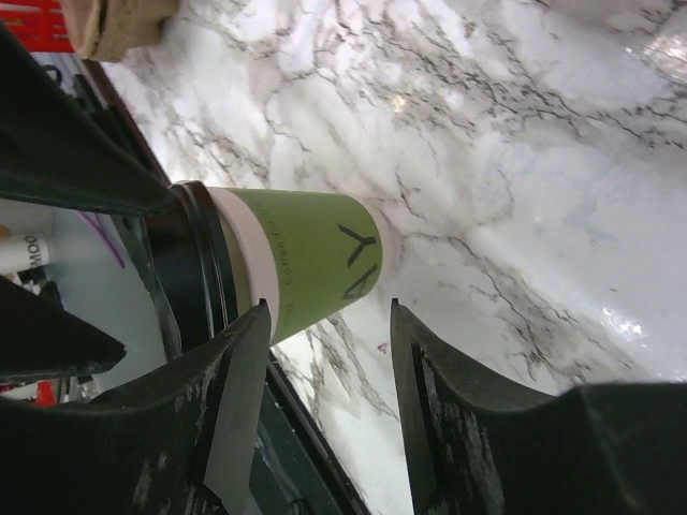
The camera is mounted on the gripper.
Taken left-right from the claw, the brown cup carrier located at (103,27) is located 7 inches left.
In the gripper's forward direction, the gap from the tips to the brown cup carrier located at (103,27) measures 11 inches.
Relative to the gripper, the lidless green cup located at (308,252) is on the left.
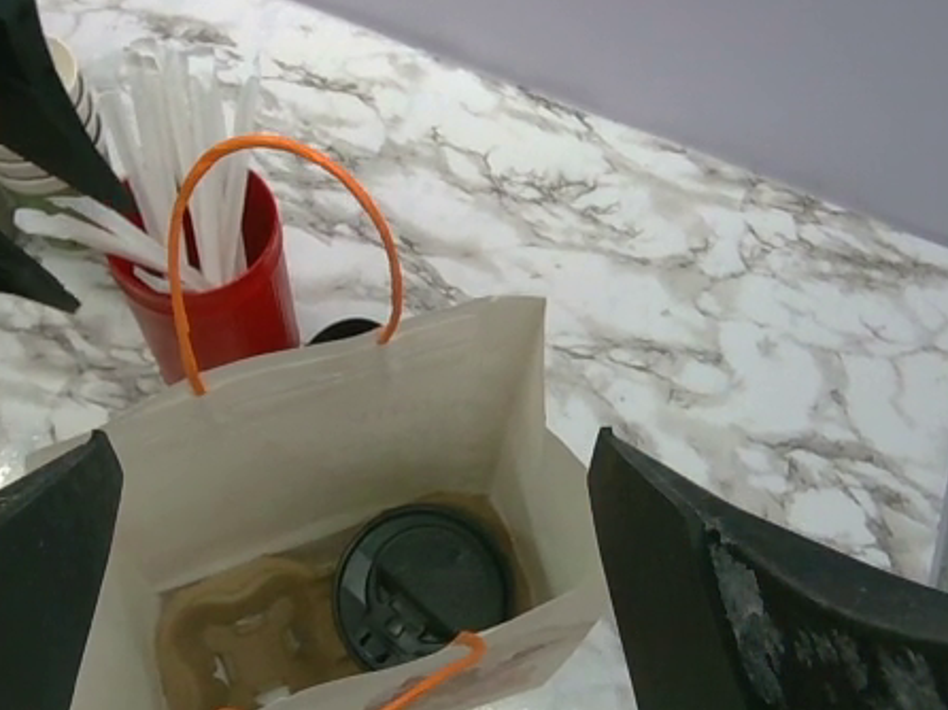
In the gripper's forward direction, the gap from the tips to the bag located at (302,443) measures 5 inches.
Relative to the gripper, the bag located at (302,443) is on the left.
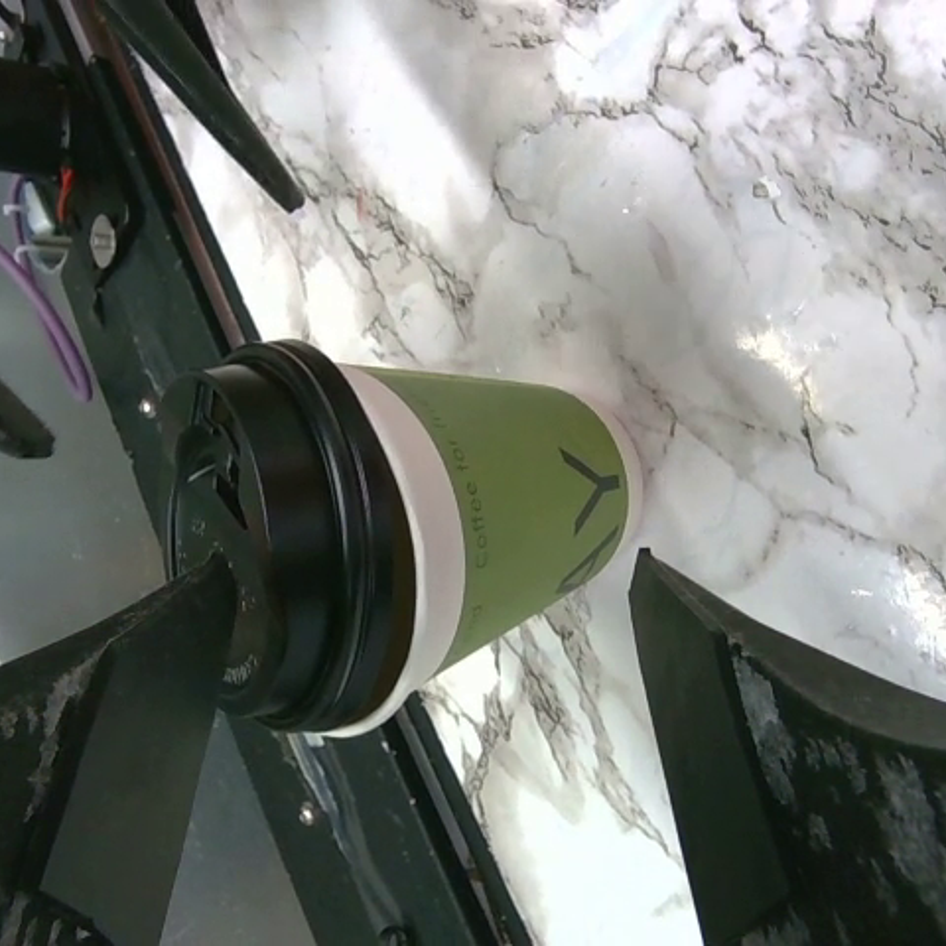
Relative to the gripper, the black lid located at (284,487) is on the left.
